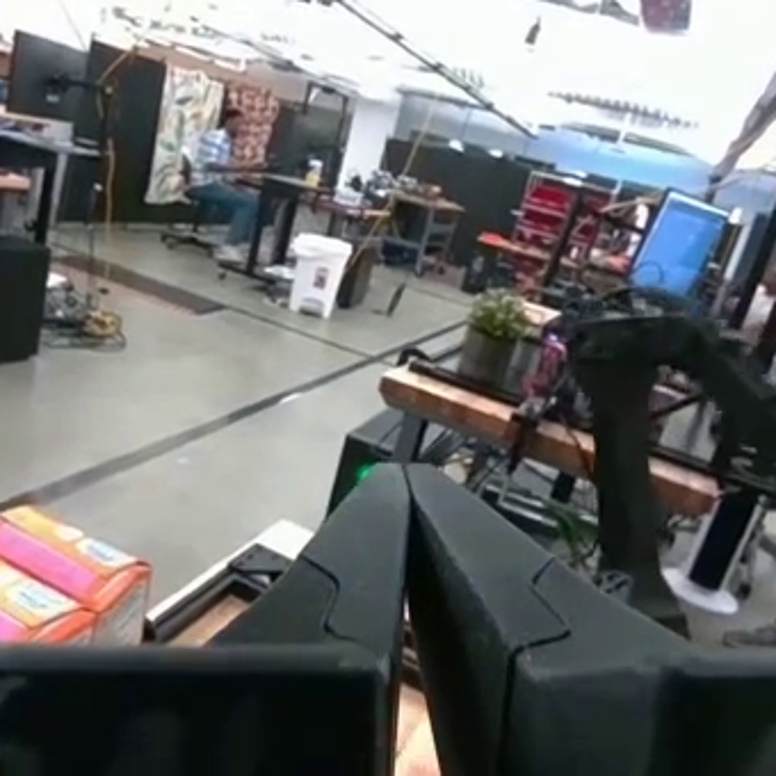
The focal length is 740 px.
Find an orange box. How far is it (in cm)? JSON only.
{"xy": [87, 569], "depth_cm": 31.8}
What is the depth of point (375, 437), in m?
2.485
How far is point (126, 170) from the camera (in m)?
4.790
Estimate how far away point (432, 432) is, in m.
2.163
